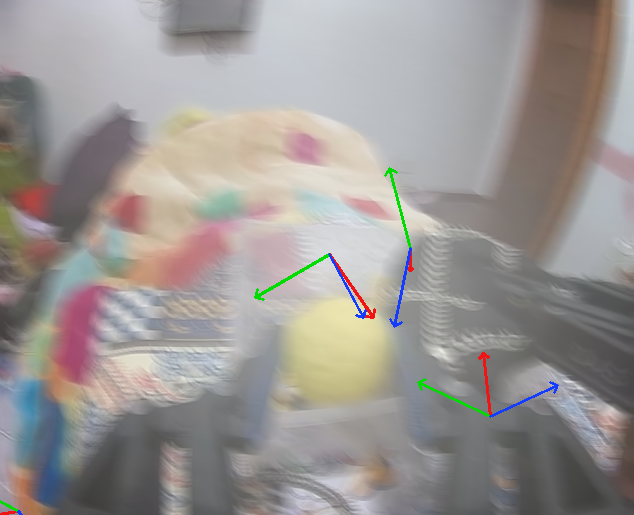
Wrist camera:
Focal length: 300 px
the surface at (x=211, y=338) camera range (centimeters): 21.2
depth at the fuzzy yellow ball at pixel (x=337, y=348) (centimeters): 9.9
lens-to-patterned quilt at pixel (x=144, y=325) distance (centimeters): 20.7
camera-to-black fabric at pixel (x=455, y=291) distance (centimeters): 14.5
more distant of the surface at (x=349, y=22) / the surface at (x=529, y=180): surface at (x=529, y=180)
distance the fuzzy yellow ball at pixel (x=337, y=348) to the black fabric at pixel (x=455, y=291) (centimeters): 8.3
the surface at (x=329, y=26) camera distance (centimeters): 116.2
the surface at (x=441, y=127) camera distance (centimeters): 170.7
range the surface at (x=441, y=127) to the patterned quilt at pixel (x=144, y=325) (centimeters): 200.3
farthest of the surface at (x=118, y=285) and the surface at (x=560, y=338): surface at (x=118, y=285)
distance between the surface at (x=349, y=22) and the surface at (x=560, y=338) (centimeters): 165.7
